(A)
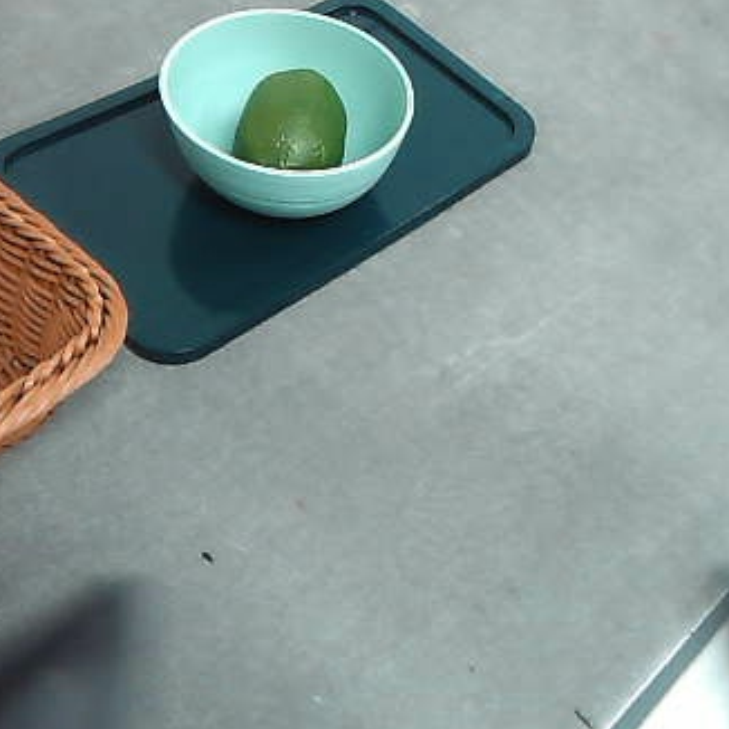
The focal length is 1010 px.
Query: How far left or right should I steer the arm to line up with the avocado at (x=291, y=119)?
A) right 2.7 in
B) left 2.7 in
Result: B) left 2.7 in
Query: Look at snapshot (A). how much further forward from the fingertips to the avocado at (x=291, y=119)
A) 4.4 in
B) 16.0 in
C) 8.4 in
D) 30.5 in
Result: B) 16.0 in
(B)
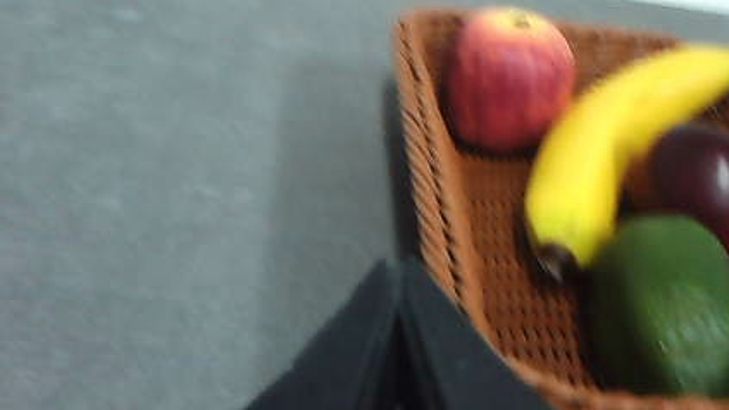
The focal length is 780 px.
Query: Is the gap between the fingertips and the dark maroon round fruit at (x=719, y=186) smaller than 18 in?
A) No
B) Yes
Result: B) Yes
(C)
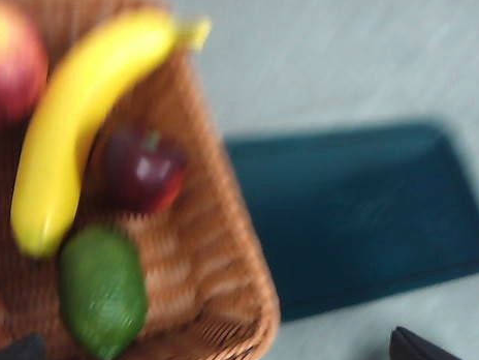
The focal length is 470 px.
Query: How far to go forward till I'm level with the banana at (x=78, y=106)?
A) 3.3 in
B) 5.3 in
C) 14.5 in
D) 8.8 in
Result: D) 8.8 in
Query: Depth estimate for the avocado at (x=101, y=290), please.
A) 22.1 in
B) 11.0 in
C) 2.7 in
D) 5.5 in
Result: B) 11.0 in
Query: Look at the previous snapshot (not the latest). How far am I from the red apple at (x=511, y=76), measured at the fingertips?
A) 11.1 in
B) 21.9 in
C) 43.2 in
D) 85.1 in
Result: A) 11.1 in
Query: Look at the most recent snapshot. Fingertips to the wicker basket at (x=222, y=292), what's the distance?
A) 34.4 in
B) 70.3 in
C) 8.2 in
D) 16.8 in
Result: C) 8.2 in
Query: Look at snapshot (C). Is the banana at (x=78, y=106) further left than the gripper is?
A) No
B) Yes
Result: B) Yes
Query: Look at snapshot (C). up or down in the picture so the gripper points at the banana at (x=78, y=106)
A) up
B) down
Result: A) up
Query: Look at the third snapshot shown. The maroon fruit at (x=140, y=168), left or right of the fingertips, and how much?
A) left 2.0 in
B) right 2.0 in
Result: A) left 2.0 in
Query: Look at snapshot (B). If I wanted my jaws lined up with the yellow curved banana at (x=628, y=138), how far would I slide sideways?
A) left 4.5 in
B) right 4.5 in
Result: B) right 4.5 in
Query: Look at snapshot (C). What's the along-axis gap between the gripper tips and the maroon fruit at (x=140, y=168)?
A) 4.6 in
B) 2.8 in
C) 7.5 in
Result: C) 7.5 in
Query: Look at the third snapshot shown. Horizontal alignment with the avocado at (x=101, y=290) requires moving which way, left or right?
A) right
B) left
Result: B) left
